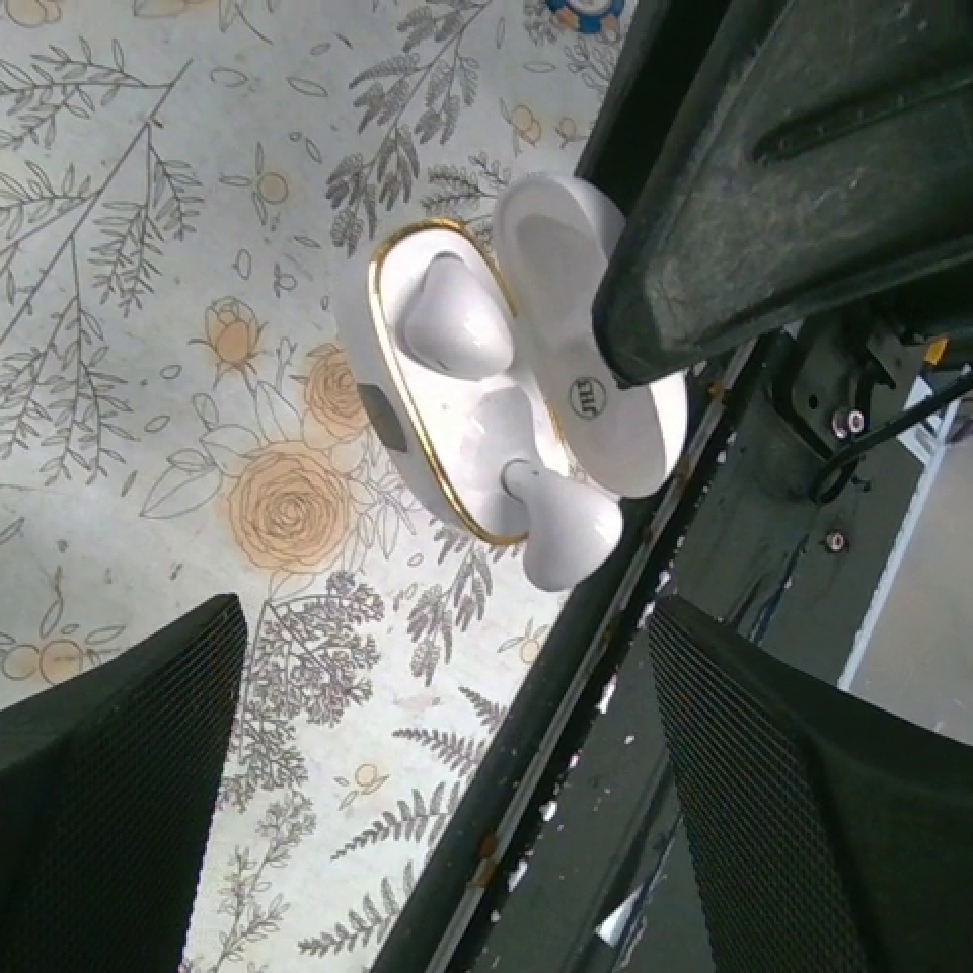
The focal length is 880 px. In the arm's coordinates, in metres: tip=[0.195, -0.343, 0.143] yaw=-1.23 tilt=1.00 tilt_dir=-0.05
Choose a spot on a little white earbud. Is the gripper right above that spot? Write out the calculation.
Little white earbud: pixel (570, 511)
Going straight down, the gripper lands at: (235, 563)
Offset right in the picture ≈ 0.009 m
Offset up in the picture ≈ 0.016 m
Picture right, in the arm's axes = (cos(yaw), sin(yaw)) = (cos(-1.23), sin(-1.23)) = (0.334, -0.942)
Picture up, in the arm's axes = (-sin(yaw), cos(yaw)) = (0.942, 0.334)
Move = offset right · picture right + offset up · picture up = 0.009 · (0.334, -0.942) + 0.016 · (0.942, 0.334) = (0.018, -0.003) m
Target = tip + move = (0.195, -0.343) + (0.018, -0.003) = (0.213, -0.346) m
Length of the move = √(0.018² + (-0.003)²) = 0.018 m
Lined up (within 0.02 m)? 0.018 < 0.02, so yes
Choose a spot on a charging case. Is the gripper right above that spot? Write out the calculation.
Charging case: pixel (552, 414)
Going straight down, the gripper lands at: (235, 563)
Offset right in the picture ≈ 0.012 m
Offset up in the picture ≈ 0.032 m
Picture right, in the arm's axes = (cos(yaw), sin(yaw)) = (cos(-1.23), sin(-1.23)) = (0.334, -0.942)
Picture up, in the arm's axes = (-sin(yaw), cos(yaw)) = (0.942, 0.334)
Move = offset right · picture right + offset up · picture up = 0.012 · (0.334, -0.942) + 0.032 · (0.942, 0.334) = (0.034, -0.001) m
Target = tip + move = (0.195, -0.343) + (0.034, -0.001) = (0.229, -0.344) m
Length of the move = √(0.034² + (-0.001)²) = 0.034 m
Lined up (within 0.02 m)? 0.034 ≥ 0.02, so no
